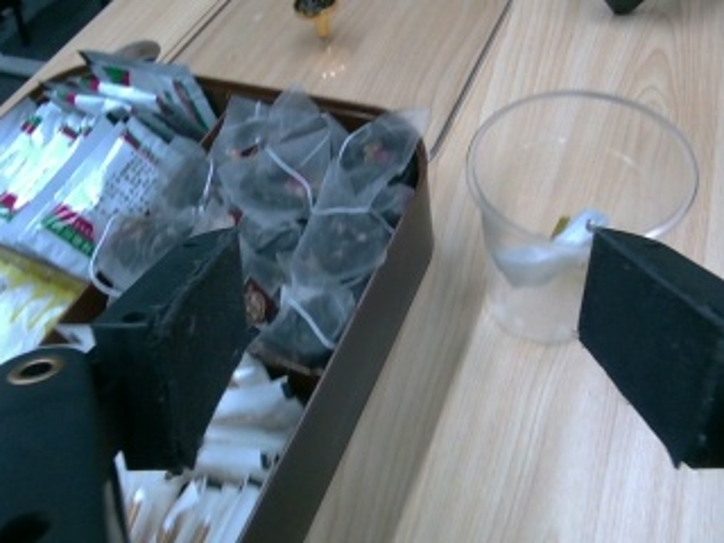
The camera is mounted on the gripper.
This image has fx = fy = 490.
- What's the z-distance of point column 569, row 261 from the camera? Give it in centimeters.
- About 16.3 cm from the camera.
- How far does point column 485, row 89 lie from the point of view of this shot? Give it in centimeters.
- Somewhere near 32.1 cm.
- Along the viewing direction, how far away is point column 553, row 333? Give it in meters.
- I'd say 0.214 m.
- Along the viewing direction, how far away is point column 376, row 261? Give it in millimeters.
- Maybe 190 mm.
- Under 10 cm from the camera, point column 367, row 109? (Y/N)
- N.
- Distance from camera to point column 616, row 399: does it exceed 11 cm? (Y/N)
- Y.
